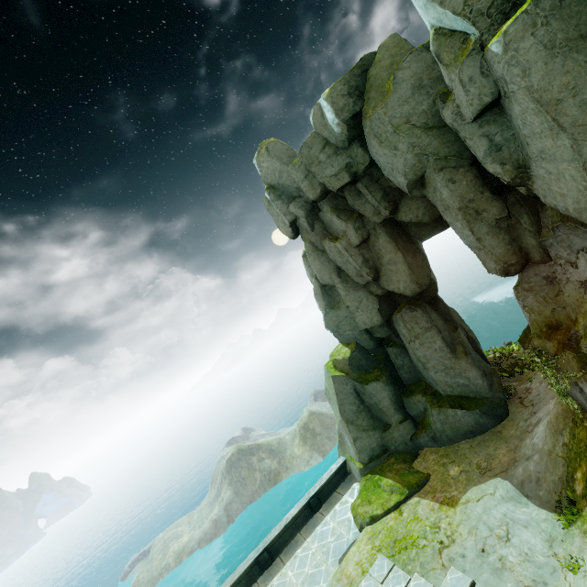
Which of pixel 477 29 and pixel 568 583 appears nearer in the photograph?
pixel 477 29

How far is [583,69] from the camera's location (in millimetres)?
5359

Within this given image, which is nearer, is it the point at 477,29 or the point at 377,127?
the point at 477,29

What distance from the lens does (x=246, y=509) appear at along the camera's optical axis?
45.3 metres

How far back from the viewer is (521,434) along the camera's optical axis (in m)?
12.4

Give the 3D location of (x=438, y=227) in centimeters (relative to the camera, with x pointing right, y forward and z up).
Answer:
(671, 1355, 307)

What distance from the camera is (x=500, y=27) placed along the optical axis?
6176 millimetres

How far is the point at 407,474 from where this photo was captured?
14156mm

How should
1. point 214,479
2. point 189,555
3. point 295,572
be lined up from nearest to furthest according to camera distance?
point 295,572, point 189,555, point 214,479

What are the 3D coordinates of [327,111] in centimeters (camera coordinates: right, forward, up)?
(132, 1124, 697)

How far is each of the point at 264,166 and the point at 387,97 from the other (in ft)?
31.6

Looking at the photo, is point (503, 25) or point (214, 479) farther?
point (214, 479)

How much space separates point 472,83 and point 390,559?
15.6 m

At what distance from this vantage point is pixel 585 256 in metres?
7.91

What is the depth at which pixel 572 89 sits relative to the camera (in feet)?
18.3

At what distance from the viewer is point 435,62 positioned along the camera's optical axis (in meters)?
9.41

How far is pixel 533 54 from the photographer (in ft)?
18.4

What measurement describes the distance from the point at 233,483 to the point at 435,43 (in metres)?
57.4

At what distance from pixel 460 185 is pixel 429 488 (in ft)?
41.4

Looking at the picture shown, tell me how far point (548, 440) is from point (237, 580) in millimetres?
15734

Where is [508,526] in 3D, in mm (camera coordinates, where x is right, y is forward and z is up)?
(7093, 9680, -7698)

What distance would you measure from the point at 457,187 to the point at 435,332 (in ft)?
27.6

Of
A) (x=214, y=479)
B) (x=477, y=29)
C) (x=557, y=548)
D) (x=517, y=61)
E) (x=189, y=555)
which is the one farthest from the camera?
(x=214, y=479)
